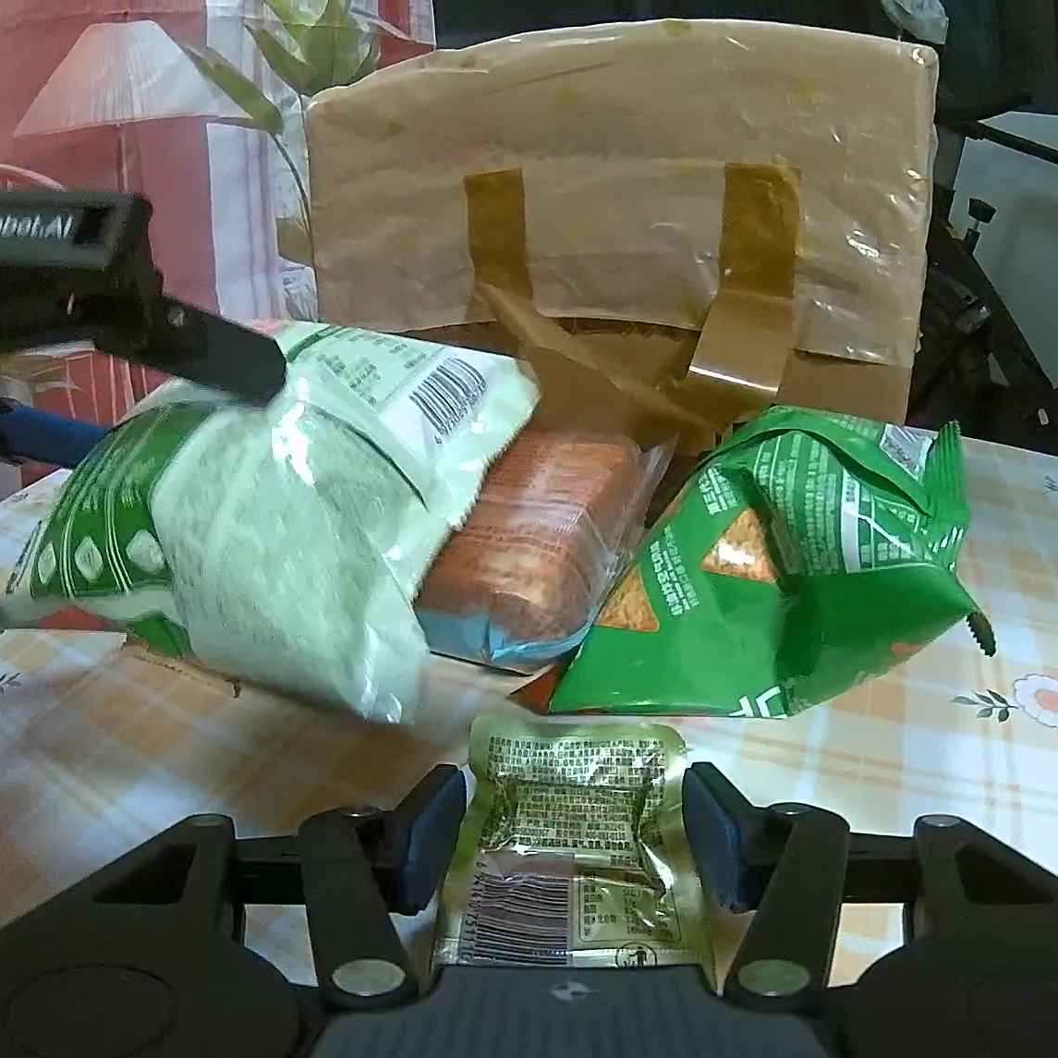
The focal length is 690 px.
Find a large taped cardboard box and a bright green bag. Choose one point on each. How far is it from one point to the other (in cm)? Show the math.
Large taped cardboard box: pixel (713, 198), depth ≈ 21.7 cm
Bright green bag: pixel (800, 561), depth ≈ 16.5 cm
Offset across the image ≈ 13.9 cm
Depth offset = 21.7 - 16.5 = 5.2 cm
Straight-line distance = sqrt(offset across the image^2 + depth offset^2) = sqrt(13.9^2 + 5.2^2) = 14.8 cm
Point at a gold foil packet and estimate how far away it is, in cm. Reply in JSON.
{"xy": [575, 869], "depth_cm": 11.5}
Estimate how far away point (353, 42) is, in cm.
60.9
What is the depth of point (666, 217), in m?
0.228
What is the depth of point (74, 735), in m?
0.197
